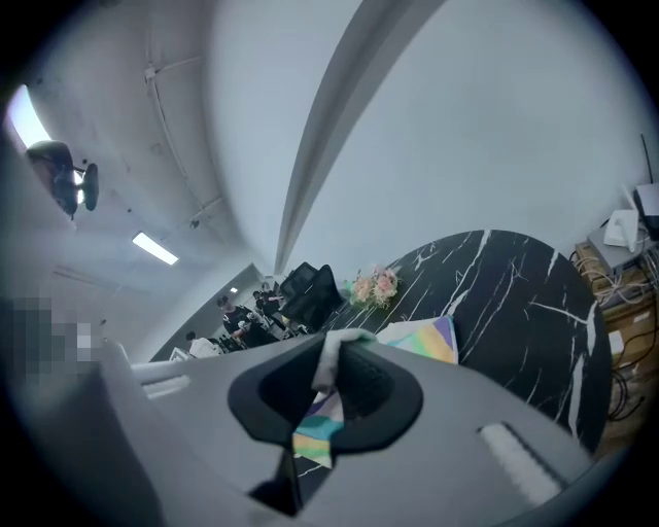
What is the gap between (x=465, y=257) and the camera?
0.309 meters

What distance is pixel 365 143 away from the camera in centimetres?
66.2

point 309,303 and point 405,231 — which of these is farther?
point 309,303

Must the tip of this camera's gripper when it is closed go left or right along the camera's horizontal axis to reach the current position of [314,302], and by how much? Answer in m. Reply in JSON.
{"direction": "left", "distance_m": 0.144}

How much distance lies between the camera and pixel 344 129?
665mm

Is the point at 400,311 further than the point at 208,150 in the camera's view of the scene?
No

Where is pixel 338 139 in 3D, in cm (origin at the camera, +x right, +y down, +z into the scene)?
(2.4, -65.5, 72.9)

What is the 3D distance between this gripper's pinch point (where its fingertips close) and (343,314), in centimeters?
55.2

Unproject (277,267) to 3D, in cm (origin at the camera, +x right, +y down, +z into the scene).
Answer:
(-121.8, 18.0, 324.3)

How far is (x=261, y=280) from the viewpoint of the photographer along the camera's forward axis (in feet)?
14.680

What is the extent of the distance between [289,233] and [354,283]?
159.5 centimetres

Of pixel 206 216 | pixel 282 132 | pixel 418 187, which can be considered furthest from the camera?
pixel 206 216

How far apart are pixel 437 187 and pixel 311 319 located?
1.227m

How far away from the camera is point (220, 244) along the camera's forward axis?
3554mm

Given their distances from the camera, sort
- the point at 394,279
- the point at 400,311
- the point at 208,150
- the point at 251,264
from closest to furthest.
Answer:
the point at 400,311 < the point at 394,279 < the point at 208,150 < the point at 251,264

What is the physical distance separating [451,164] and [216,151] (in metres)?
2.342

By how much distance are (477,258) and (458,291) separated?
96 millimetres

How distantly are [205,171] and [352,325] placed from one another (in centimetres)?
283.5

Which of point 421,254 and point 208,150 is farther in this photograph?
point 208,150

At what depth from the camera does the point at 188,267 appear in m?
3.064

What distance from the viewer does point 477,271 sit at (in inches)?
9.93

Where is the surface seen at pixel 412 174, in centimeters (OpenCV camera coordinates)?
(36.4, -39.2, 62.4)

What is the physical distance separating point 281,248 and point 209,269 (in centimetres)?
258.1

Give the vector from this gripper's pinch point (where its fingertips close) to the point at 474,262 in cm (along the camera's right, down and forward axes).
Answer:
(31.8, -4.4, 16.9)

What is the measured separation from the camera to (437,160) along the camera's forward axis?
0.512 m

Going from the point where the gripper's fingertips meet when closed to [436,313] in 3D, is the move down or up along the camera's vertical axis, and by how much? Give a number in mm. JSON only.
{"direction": "down", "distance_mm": 57}

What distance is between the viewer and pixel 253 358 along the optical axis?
0.209 ft
